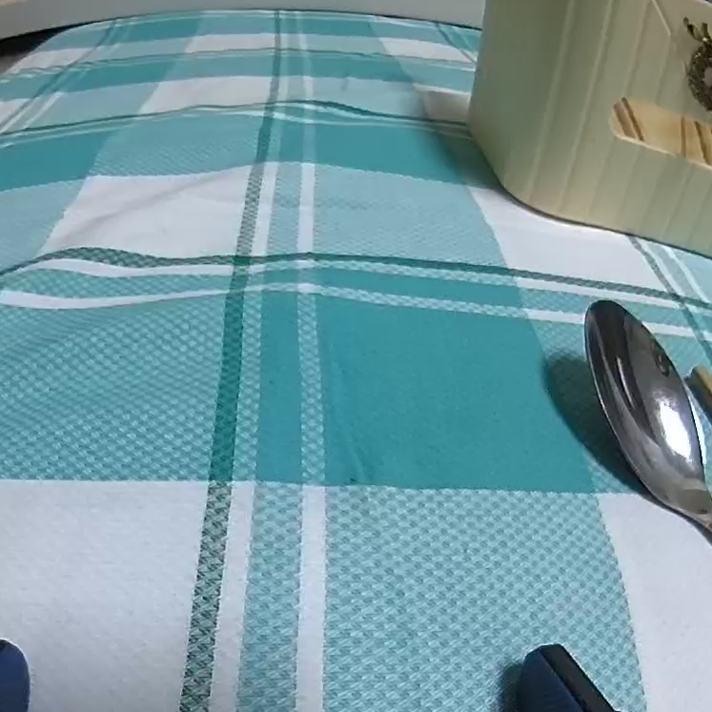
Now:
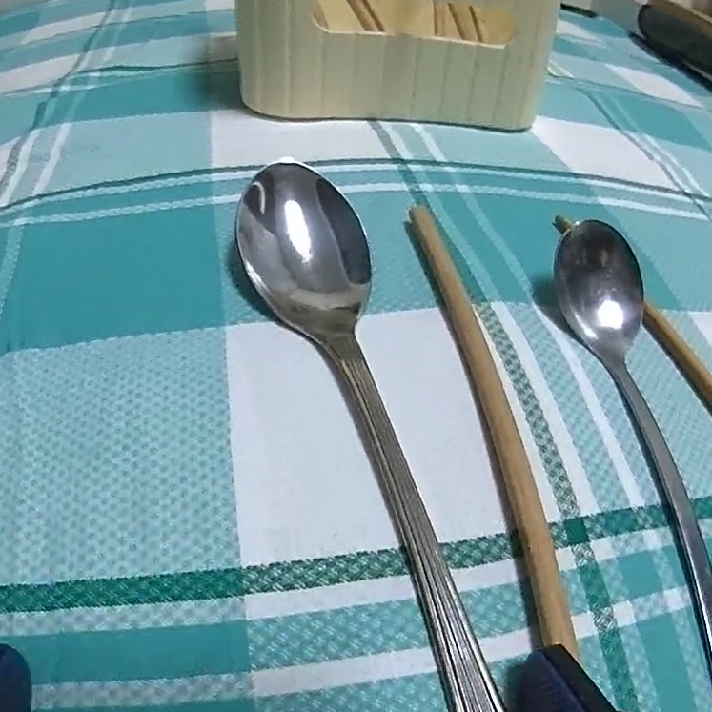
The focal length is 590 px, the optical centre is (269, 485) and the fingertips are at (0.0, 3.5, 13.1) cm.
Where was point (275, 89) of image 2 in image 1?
[551, 184]
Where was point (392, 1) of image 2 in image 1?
[671, 117]
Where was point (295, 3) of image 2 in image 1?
[596, 100]
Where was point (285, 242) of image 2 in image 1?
[647, 407]
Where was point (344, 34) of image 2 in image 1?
[632, 144]
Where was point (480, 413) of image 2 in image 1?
out of view
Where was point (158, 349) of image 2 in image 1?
[539, 515]
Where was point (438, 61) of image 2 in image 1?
[703, 189]
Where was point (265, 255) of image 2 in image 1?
[630, 419]
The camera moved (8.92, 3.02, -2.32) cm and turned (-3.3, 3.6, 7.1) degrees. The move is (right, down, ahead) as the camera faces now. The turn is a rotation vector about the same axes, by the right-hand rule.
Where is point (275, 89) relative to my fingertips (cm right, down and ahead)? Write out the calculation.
In image 1: (551, 184)
Lens distortion: too large to triangulate
Estimated depth ≈ 23.4 cm
Right of the camera ≈ 0.3 cm
Down from the camera ≈ -18.8 cm
From the fingertips = (right, down, depth) - fingertips = (0.3, -18.8, 23.4) - (0.0, 3.5, 13.1) = (0.3, -22.3, 10.3) cm
Would closing now pinch that exact spot? no
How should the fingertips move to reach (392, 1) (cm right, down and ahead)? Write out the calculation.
In image 1: (671, 117)
Lens distortion: too large to triangulate
Estimated depth ≈ 19.1 cm
Right of the camera ≈ 5.4 cm
Down from the camera ≈ -21.3 cm
From the fingertips = (right, down, depth) - fingertips = (5.4, -21.3, 19.1) - (0.0, 3.5, 13.1) = (5.4, -24.8, 6.0) cm
Would closing now pinch that exact spot? no
